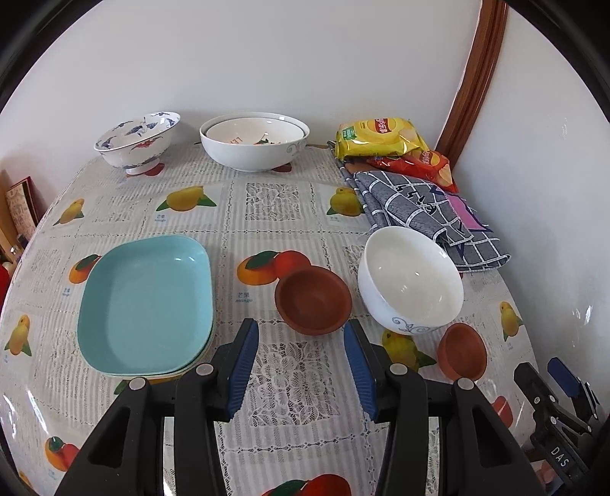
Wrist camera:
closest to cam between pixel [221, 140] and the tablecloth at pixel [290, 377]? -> tablecloth at pixel [290, 377]
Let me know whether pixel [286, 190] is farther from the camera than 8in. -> yes
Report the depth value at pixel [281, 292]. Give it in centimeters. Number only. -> 21.3
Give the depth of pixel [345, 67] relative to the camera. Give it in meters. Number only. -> 0.374
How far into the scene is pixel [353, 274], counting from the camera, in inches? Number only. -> 10.8
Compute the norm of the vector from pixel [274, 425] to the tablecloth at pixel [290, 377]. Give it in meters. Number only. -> 0.047
